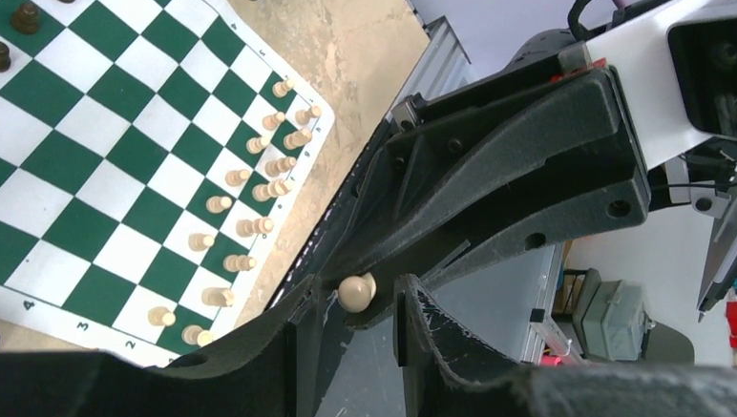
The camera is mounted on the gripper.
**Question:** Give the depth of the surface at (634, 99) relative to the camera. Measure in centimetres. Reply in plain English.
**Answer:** The range from the camera to the surface at (634, 99) is 14.4 centimetres.

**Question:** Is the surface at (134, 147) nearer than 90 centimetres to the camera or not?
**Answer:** Yep

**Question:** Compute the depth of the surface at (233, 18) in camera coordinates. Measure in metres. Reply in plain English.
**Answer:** In camera coordinates, the surface at (233, 18) has a depth of 0.430 metres.

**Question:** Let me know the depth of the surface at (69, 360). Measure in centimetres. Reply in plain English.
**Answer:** From the viewpoint of this photo, the surface at (69, 360) is 3.4 centimetres away.

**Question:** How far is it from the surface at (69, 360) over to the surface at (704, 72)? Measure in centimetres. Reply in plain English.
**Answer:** The distance separating the surface at (69, 360) and the surface at (704, 72) is roughly 17.2 centimetres.

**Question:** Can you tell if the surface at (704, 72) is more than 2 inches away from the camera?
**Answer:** Yep

